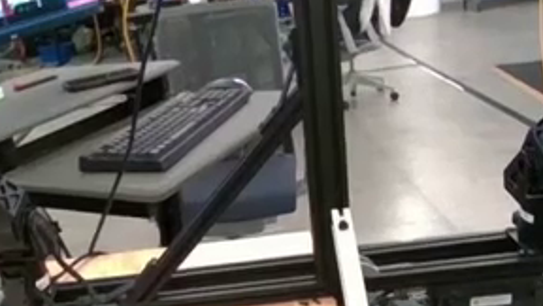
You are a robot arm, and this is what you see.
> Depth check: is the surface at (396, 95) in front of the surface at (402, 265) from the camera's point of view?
No.
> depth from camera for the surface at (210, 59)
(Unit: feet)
Approximately 7.2 feet.
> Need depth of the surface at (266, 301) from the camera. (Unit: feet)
Approximately 2.3 feet.
